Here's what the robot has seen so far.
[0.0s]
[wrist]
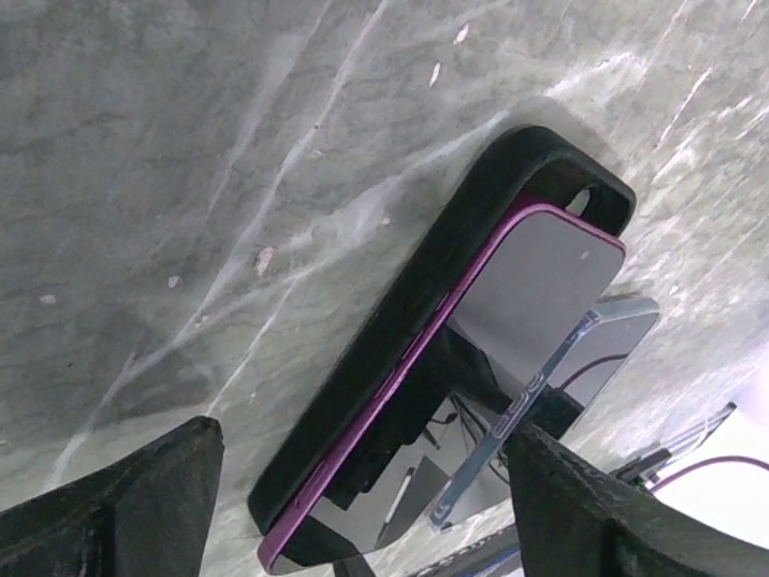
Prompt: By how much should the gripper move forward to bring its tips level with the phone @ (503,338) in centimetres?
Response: 4.5 cm

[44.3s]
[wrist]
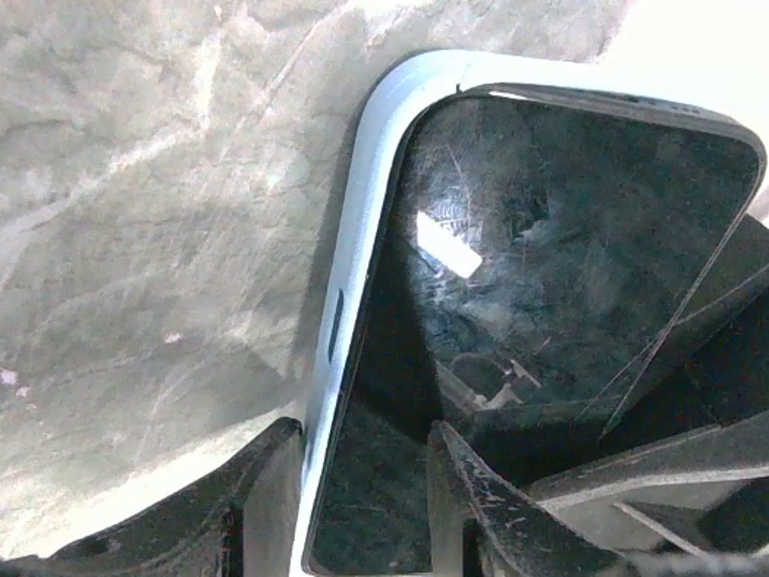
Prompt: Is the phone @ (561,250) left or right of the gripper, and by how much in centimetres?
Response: 4.0 cm to the right

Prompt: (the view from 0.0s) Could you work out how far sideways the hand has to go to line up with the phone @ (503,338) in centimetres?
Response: 4.0 cm to the right

